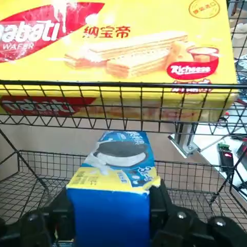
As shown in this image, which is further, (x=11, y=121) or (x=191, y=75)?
(x=11, y=121)

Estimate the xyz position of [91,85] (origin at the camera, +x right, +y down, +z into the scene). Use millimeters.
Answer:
(-18, -22, 118)

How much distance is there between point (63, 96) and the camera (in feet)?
0.43

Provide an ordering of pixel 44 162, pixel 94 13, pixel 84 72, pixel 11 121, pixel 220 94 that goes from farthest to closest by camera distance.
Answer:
pixel 11 121 > pixel 44 162 > pixel 94 13 > pixel 84 72 > pixel 220 94

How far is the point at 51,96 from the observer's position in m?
0.14

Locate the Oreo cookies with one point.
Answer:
(117, 175)

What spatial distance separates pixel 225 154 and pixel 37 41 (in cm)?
51.8

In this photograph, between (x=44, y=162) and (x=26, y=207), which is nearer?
(x=26, y=207)

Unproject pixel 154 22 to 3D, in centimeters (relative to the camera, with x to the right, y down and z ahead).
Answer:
(2.3, -7.4, 14.6)

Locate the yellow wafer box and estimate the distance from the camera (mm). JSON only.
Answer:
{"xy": [107, 46], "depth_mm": 143}

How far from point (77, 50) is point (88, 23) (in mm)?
27

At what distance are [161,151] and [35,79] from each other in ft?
1.51

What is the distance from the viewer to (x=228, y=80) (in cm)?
12.0

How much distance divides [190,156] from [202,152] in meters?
0.04

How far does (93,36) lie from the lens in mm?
149

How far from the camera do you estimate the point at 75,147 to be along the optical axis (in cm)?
58.8

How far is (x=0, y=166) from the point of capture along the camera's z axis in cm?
56.1

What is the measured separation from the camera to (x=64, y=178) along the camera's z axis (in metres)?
0.51

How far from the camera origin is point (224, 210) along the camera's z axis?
17.14 inches
